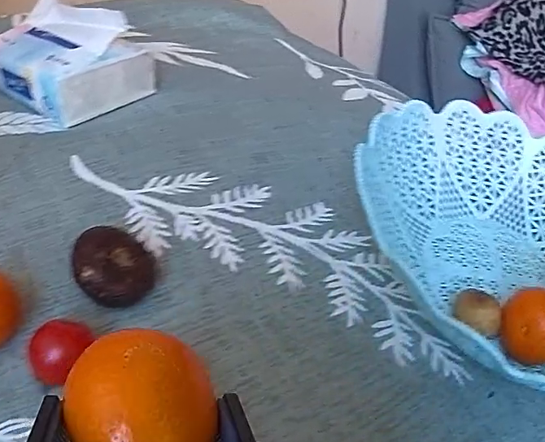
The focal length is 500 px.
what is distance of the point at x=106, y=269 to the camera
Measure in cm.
21.6 centimetres
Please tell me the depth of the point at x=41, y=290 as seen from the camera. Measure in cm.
22.5 centimetres
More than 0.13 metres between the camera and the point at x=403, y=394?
yes
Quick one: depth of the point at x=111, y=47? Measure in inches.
13.7 inches
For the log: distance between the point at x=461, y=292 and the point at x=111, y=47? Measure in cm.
29.2 centimetres
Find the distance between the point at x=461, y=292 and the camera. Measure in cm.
27.1 centimetres
